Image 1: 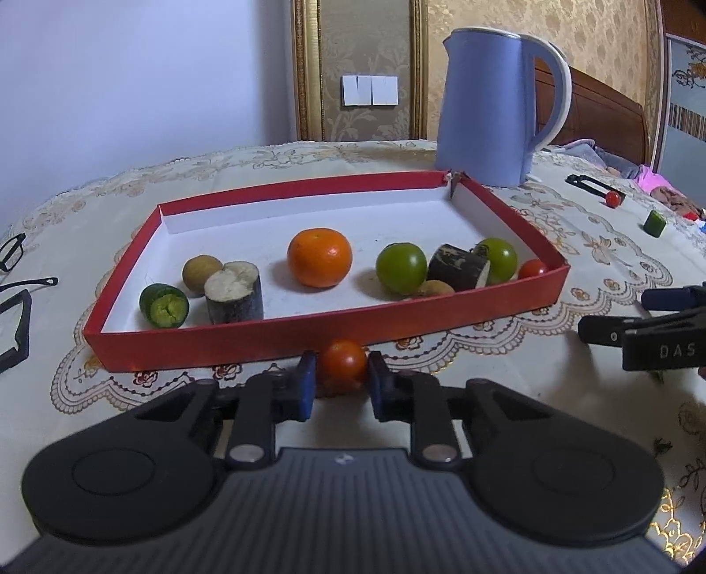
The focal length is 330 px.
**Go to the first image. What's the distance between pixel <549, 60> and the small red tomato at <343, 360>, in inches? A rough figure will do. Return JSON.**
{"answer_in": 18}

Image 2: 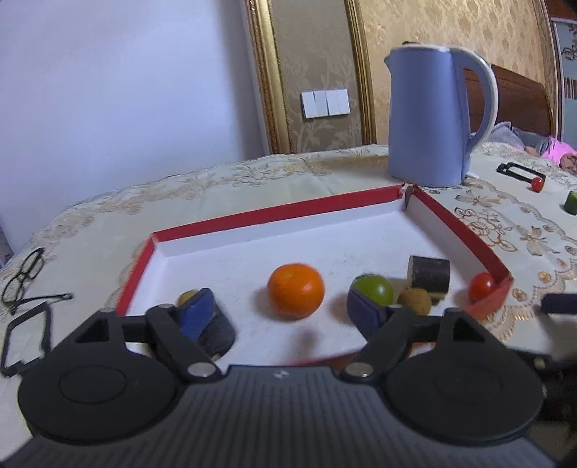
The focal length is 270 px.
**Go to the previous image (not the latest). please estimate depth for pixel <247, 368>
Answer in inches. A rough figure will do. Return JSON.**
{"answer_in": 7}

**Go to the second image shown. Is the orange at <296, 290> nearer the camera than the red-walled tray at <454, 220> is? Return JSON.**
{"answer": true}

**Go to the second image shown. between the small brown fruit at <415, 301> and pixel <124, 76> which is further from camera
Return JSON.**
{"answer": "pixel <124, 76>"}

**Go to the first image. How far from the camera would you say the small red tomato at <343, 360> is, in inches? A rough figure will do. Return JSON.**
{"answer_in": 5}

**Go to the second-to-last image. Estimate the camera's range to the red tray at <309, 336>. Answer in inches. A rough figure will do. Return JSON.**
{"answer_in": 6}

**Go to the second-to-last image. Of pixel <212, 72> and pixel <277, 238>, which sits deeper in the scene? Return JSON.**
{"answer": "pixel <212, 72>"}

